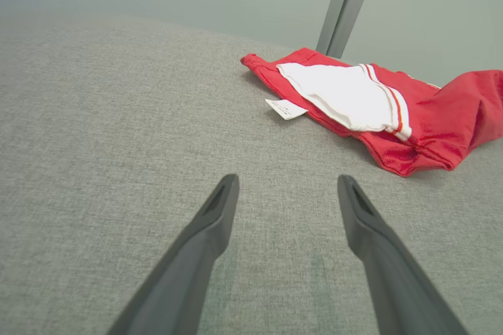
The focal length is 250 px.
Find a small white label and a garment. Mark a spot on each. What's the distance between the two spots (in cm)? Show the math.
Small white label: pixel (287, 109), depth ≈ 20.7 cm
Garment: pixel (421, 123), depth ≈ 21.2 cm
Offset across the image ≈ 11.7 cm
Depth offset = 21.2 - 20.7 = 0.5 cm
Total distance = √(offset across the image² + depth offset²) = √(11.7² + 0.5²) = 11.7 cm
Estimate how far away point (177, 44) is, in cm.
26.9
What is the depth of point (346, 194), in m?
0.092
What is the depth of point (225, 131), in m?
0.185
